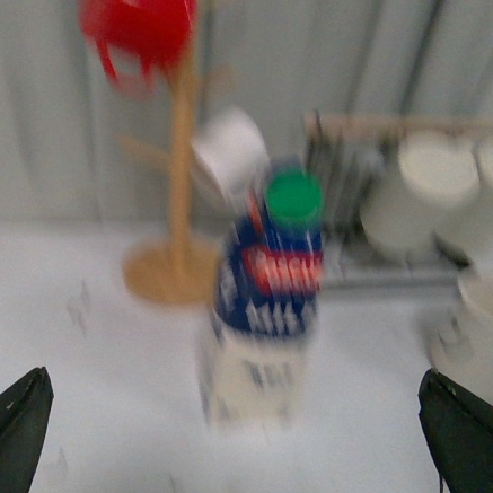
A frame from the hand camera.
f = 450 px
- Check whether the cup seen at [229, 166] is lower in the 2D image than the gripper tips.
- No.
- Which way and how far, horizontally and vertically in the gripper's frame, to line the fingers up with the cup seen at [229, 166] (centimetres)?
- Move 3.4 cm to the right and 5.7 cm down.
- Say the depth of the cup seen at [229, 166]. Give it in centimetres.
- Somewhere near 44.1 cm.
